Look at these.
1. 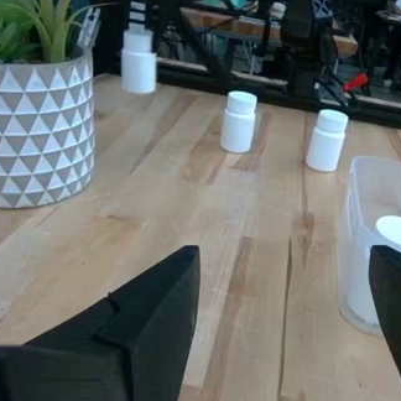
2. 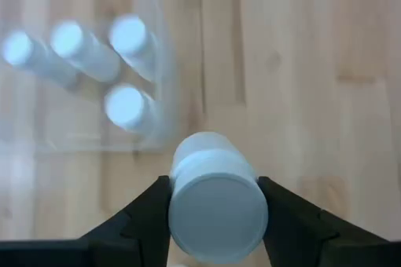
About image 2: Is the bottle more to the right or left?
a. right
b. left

b.

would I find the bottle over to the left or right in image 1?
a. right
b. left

a.

